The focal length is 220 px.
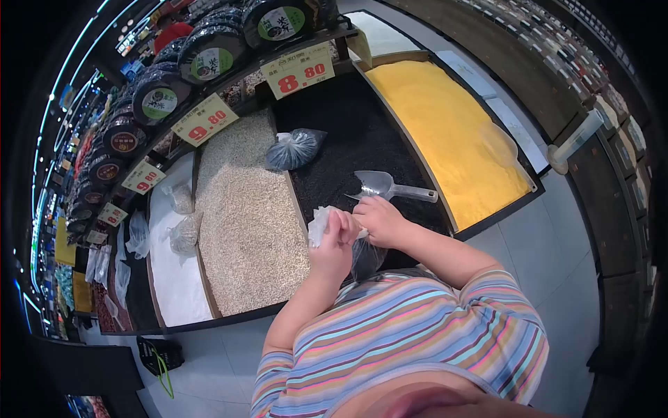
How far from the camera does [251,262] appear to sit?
604 mm

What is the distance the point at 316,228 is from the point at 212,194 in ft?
1.787

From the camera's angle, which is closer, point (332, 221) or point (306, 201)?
point (332, 221)

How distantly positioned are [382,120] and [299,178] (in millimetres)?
327

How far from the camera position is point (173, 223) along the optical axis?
656 millimetres

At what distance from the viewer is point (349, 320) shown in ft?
0.915

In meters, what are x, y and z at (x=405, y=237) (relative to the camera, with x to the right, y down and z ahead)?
(0.123, 0.038, 0.371)

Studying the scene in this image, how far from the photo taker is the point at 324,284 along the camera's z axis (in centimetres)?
29.6

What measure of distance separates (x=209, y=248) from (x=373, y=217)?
0.557m

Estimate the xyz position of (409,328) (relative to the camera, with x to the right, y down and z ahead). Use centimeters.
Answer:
(8.8, 13.7, 22.6)

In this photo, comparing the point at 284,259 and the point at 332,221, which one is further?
the point at 284,259

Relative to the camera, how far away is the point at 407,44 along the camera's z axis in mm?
762

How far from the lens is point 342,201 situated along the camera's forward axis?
0.619m

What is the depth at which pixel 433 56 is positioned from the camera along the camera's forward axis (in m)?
0.711

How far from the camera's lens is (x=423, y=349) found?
0.588 feet

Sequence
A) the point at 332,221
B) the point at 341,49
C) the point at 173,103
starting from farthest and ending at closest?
the point at 341,49, the point at 173,103, the point at 332,221

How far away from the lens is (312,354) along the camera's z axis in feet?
0.783

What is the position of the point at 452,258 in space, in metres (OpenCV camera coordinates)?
(0.211, 0.077, 0.348)

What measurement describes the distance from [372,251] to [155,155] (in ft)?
3.482

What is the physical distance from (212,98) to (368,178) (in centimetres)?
55.0

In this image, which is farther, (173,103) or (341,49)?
(341,49)

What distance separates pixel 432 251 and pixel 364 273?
0.151 meters

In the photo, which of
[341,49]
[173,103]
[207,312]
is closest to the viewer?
[173,103]
